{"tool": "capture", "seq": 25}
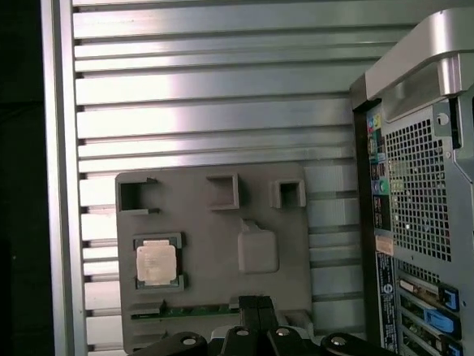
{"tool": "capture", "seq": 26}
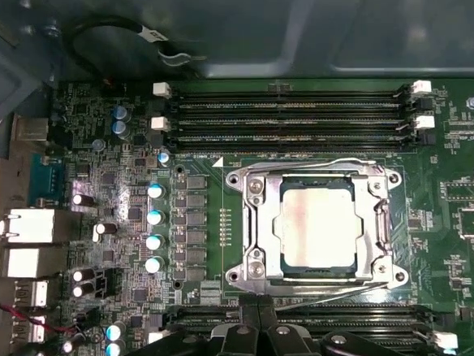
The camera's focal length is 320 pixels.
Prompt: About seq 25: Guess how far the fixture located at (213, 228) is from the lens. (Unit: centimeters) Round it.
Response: 37

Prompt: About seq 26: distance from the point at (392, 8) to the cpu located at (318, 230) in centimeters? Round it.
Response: 11

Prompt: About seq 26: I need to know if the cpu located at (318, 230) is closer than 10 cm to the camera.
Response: No

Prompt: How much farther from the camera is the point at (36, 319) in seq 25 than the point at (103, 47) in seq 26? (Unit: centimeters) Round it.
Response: 100

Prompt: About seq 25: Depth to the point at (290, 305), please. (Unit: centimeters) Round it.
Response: 37

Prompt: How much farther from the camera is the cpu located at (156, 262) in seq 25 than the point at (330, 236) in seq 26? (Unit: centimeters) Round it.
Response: 17

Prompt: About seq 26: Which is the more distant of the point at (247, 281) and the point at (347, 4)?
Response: point at (247, 281)

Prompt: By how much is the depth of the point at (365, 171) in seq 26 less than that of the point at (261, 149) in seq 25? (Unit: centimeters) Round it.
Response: 20

